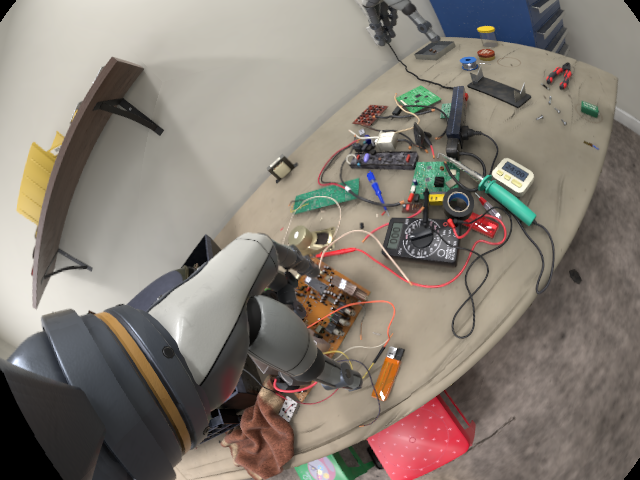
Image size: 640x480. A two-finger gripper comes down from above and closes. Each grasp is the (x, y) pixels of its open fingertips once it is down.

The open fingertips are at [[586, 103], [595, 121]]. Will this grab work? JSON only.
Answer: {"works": true}

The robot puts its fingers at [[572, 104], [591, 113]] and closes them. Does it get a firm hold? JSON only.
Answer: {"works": false, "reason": "finger_hits_object"}

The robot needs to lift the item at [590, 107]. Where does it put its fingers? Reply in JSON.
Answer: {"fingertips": [[576, 105], [603, 118]]}

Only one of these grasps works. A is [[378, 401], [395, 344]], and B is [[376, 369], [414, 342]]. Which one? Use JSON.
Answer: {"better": "A", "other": "slips"}

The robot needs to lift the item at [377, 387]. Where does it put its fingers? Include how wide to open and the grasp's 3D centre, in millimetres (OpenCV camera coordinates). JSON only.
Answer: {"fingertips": [[376, 368], [404, 378]], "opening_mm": 45, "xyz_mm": [99, 190, 284]}

